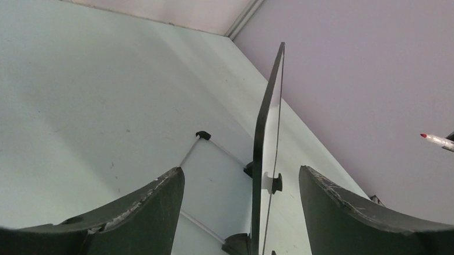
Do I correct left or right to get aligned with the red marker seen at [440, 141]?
right
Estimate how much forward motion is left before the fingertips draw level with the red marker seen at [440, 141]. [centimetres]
10.1
